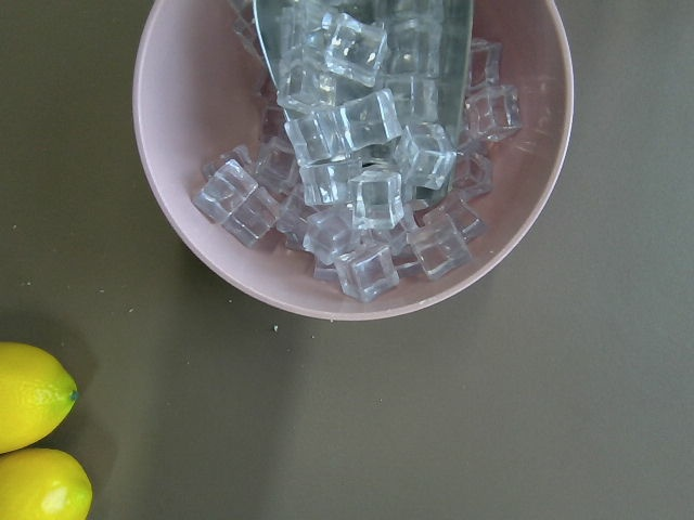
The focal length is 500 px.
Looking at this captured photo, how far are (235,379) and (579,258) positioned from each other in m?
0.239

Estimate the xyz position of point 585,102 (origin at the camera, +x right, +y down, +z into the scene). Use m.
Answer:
(0.149, -0.098, 0.315)

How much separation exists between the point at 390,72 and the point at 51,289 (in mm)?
270

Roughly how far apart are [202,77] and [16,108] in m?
0.159

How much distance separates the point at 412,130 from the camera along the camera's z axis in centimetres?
23.5

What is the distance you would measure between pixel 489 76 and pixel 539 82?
0.035m

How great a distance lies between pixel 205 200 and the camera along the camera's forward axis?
0.262m

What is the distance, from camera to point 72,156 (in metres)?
0.337

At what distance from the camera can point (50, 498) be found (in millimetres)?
303

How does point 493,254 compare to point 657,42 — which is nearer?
point 493,254

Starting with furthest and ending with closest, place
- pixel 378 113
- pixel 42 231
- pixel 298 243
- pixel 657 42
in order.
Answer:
pixel 42 231, pixel 657 42, pixel 298 243, pixel 378 113

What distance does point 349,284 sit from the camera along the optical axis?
25.5 centimetres

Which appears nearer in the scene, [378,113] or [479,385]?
[378,113]

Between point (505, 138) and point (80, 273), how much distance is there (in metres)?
0.287

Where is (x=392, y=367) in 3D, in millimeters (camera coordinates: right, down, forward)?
(29, 73, 332)

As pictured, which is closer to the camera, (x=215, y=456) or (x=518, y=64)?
(x=518, y=64)

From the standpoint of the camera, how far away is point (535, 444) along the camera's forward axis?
1.079 feet

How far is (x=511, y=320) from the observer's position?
0.325 meters

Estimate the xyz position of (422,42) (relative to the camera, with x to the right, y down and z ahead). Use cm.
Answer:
(3.5, -10.2, 23.8)

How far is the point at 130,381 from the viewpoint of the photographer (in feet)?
1.126

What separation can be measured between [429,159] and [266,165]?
91 mm

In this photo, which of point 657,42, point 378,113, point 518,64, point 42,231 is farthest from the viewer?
point 42,231

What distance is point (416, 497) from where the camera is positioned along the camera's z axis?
0.336 m
